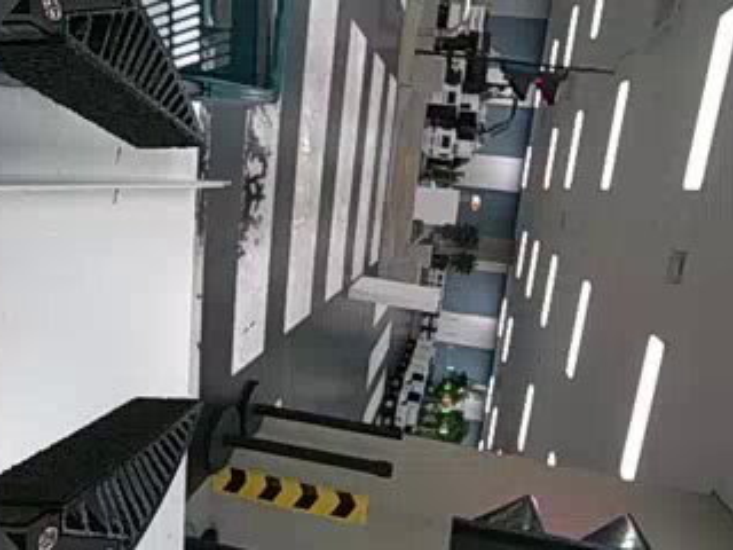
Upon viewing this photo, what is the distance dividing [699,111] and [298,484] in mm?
3888

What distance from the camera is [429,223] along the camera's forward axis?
29.788 feet

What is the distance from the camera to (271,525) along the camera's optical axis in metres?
2.419

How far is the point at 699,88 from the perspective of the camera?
3.737 metres

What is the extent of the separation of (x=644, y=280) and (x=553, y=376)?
3.316 metres

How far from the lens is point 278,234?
2.936 meters

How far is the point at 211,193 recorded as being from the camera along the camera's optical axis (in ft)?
6.976

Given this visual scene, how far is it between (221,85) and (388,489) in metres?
2.602

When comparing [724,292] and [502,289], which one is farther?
[502,289]

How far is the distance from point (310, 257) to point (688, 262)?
9.012 ft

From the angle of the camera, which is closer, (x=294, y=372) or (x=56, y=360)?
(x=56, y=360)

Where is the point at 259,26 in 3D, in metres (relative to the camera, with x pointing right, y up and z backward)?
(-0.083, 0.194, -0.385)

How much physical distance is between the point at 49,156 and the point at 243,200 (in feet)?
6.856

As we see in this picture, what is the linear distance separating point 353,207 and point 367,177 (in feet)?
1.695

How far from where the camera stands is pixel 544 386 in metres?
7.738

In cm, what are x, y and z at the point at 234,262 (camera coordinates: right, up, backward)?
(-63.8, 6.1, -243.2)

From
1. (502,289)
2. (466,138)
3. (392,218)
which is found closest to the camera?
(392,218)

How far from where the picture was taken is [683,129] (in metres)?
3.941

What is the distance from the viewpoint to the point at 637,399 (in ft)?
13.083

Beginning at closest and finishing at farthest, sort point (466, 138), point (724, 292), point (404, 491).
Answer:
point (404, 491), point (724, 292), point (466, 138)

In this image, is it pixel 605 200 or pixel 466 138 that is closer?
pixel 605 200

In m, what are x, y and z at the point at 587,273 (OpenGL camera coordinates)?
(2.813, 0.014, -6.240)

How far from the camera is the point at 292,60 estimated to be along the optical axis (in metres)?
2.758
